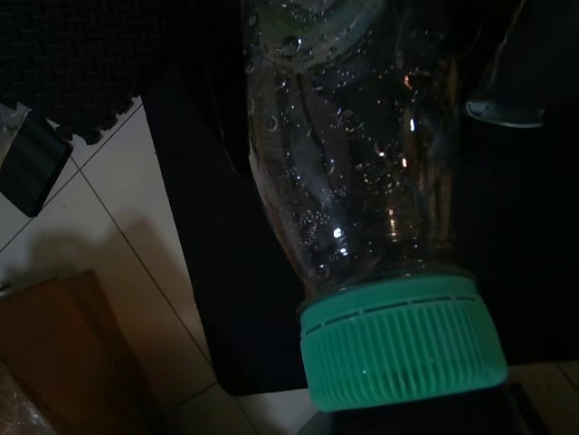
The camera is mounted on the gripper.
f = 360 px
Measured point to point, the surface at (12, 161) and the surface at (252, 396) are 81.5cm apart.
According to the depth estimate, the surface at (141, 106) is 79.5cm from the camera.
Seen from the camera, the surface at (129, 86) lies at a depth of 76.5cm.
